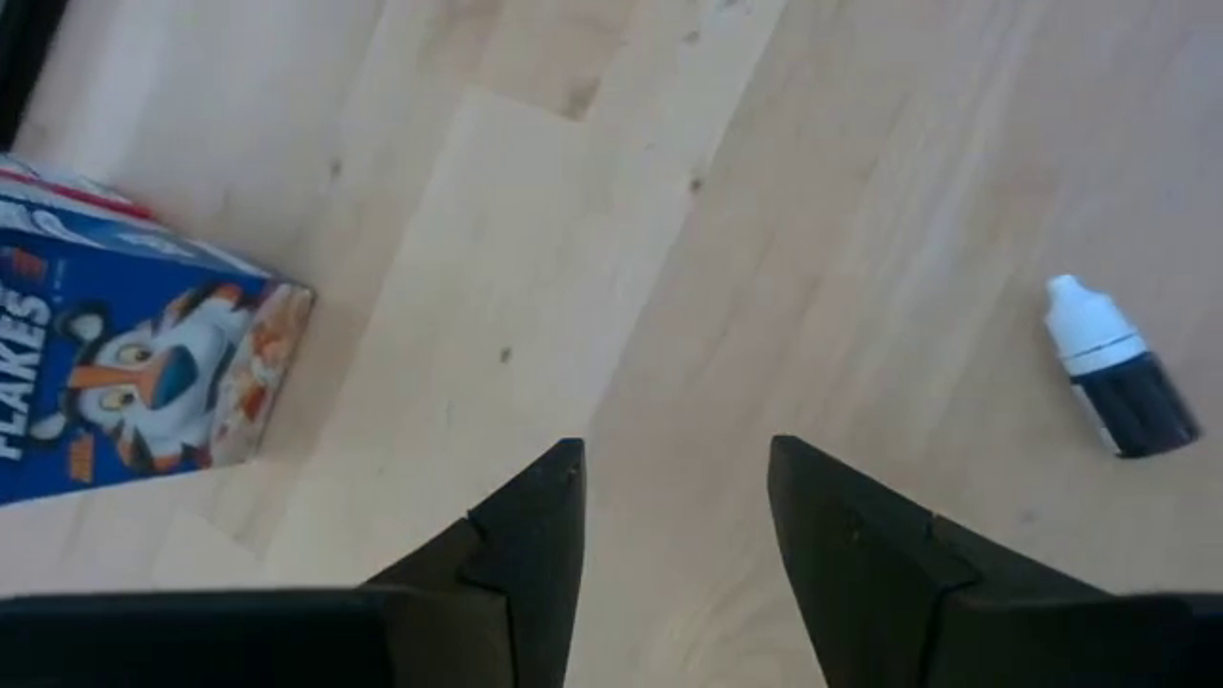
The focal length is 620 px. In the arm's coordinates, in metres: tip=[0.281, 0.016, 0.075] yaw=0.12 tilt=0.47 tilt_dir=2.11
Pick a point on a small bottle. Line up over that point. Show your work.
Small bottle: at (1132, 400)
Going straight down, the gripper lands at: (707, 433)
Error right in the picture: about 0.106 m
Error up in the picture: about 0.009 m
Picture right, in the arm's axes = (cos(yaw), sin(yaw)) = (cos(0.12), sin(0.12)) = (0.993, 0.120)
Picture up, in the arm's axes = (-sin(yaw), cos(yaw)) = (-0.120, 0.993)
Move = error right * picture right + error up * picture up = 0.106 * (0.993, 0.120) + 0.009 * (-0.120, 0.993) = (0.104, 0.022) m
Target = tip + move = (0.281, 0.016) + (0.104, 0.022) = (0.385, 0.038) m
Length of the move = sqrt(0.104^2 + 0.022^2) = 0.106 m
Already lined up (within 0.02 m)? 0.106 >= 0.02, so no
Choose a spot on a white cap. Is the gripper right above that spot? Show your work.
White cap: at (1097, 341)
Going straight down, the gripper lands at: (707, 433)
Error right in the picture: about 0.100 m
Error up in the picture: about 0.024 m
Picture right, in the arm's axes = (cos(yaw), sin(yaw)) = (cos(0.12), sin(0.12)) = (0.993, 0.120)
Picture up, in the arm's axes = (-sin(yaw), cos(yaw)) = (-0.120, 0.993)
Move = error right * picture right + error up * picture up = 0.100 * (0.993, 0.120) + 0.024 * (-0.120, 0.993) = (0.096, 0.036) m
Target = tip + move = (0.281, 0.016) + (0.096, 0.036) = (0.377, 0.052) m
Length of the move = sqrt(0.096^2 + 0.036^2) = 0.103 m
Lined up (within 0.02 m)? 0.103 >= 0.02, so no
